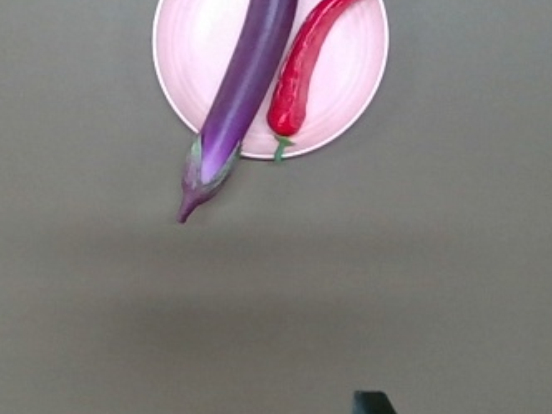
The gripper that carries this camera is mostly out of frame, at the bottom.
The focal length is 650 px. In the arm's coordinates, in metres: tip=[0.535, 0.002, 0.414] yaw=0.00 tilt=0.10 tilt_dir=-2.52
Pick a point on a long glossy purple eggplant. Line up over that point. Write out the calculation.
Long glossy purple eggplant: at (211, 158)
Going straight down, the gripper lands at: (228, 170)
Gap right in the image ≈ -0.013 m
Gap up in the image ≈ 0.011 m
Image right, in the arm's axes = (cos(yaw), sin(yaw)) = (cos(0.00), sin(0.00)) = (1.000, 0.000)
Image up, in the arm's axes = (-sin(yaw), cos(yaw)) = (0.000, 1.000)
Move = gap right × image right + gap up × image up = -0.013 × (1.000, 0.000) + 0.011 × (0.000, 1.000) = (-0.013, 0.011) m
New position = tip + move = (0.535, 0.002) + (-0.013, 0.011) = (0.522, 0.013) m
Distance to move = √((-0.013)² + 0.011²) = 0.017 m
Lined up before the move (within 0.02 m)? 0.017 < 0.02, so yes
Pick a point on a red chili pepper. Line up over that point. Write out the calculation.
Red chili pepper: at (286, 113)
Going straight down, the gripper lands at: (228, 170)
Gap right in the image ≈ 0.049 m
Gap up in the image ≈ 0.046 m
Image right, in the arm's axes = (cos(yaw), sin(yaw)) = (cos(0.00), sin(0.00)) = (1.000, 0.000)
Image up, in the arm's axes = (-sin(yaw), cos(yaw)) = (0.000, 1.000)
Move = gap right × image right + gap up × image up = 0.049 × (1.000, 0.000) + 0.046 × (0.000, 1.000) = (0.049, 0.046) m
New position = tip + move = (0.535, 0.002) + (0.049, 0.046) = (0.584, 0.048) m
Distance to move = √(0.049² + 0.046²) = 0.067 m
Lined up before the move (within 0.02 m)? 0.067 ≥ 0.02, so no
